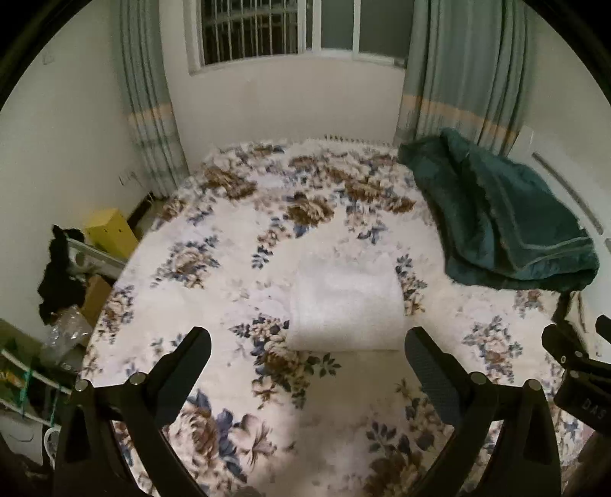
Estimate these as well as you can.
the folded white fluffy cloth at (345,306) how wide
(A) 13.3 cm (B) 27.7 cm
B
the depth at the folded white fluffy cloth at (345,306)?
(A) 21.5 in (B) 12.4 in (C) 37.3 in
A
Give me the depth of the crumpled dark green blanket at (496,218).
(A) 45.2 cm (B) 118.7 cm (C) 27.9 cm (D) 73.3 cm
A
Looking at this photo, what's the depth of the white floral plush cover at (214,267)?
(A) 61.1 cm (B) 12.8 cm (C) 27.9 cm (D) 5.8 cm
A
